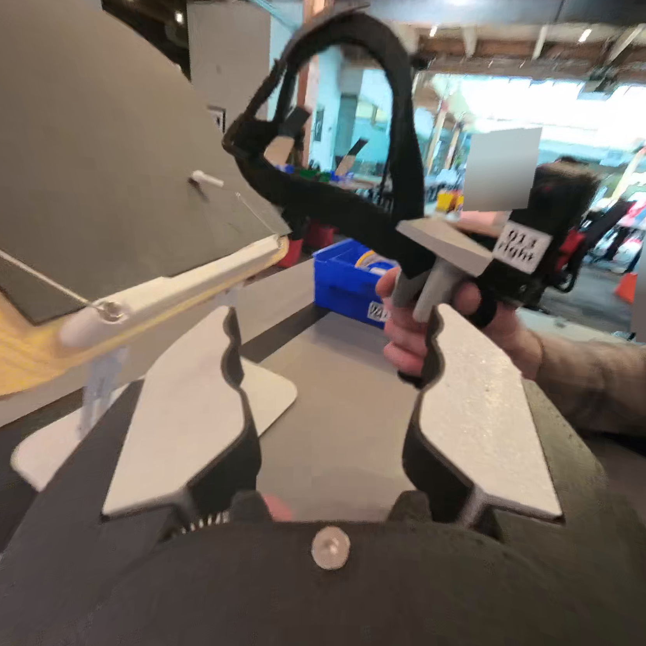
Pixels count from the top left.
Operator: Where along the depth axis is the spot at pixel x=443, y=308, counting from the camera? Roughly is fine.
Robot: The camera is 12 cm from the spot at pixel x=443, y=308.
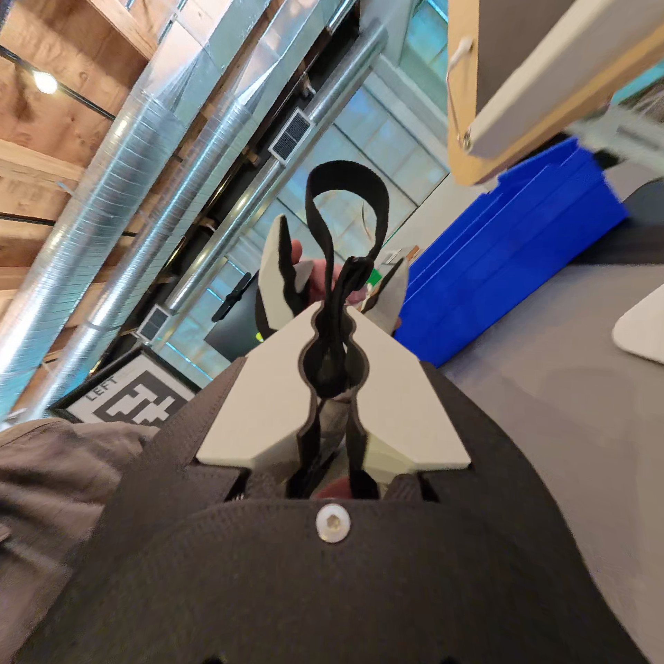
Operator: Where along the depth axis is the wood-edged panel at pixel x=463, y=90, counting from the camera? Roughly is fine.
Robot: The camera is 21 cm from the wood-edged panel at pixel x=463, y=90.
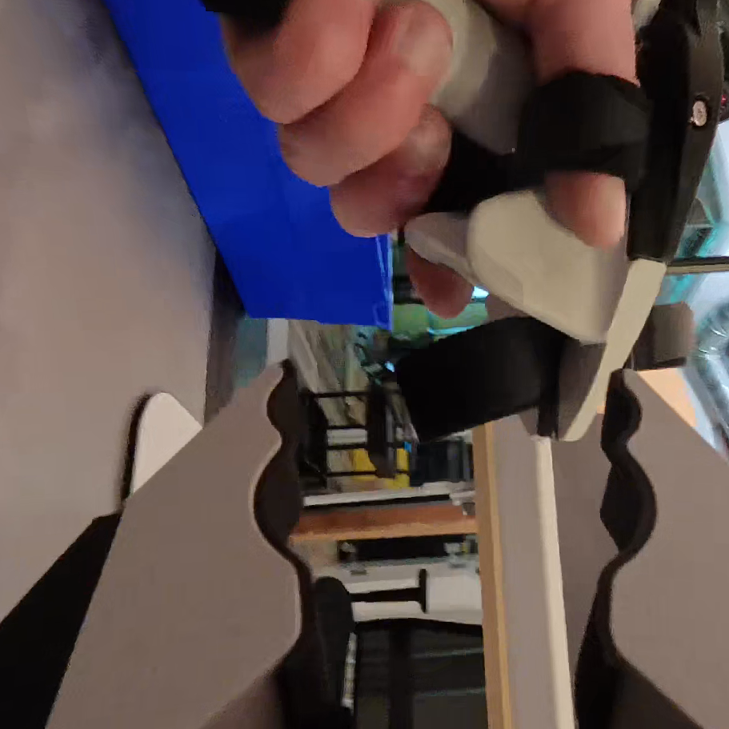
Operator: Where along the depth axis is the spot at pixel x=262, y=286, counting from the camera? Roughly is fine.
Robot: The camera is 45 cm from the spot at pixel x=262, y=286.
